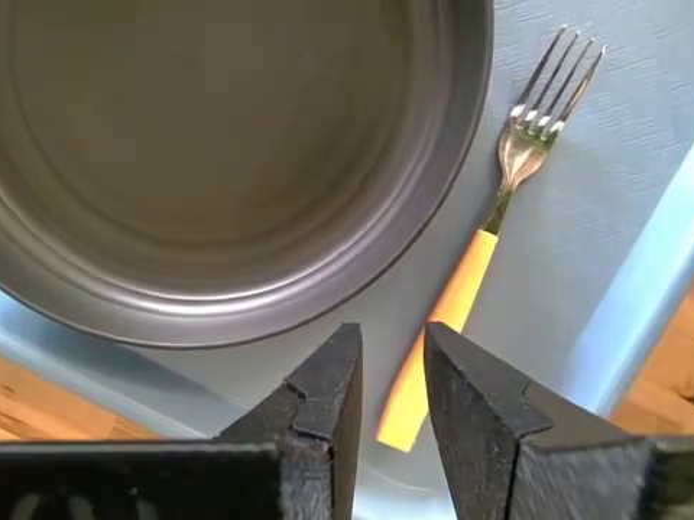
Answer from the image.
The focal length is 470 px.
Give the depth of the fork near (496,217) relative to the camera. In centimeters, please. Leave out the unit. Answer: 21.9
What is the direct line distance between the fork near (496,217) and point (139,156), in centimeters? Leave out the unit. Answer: 17.0
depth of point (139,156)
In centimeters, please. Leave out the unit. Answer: 21.9
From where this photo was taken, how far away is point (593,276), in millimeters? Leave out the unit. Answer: 226
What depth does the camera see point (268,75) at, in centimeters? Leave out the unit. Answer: 21.3
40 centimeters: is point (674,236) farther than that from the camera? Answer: no
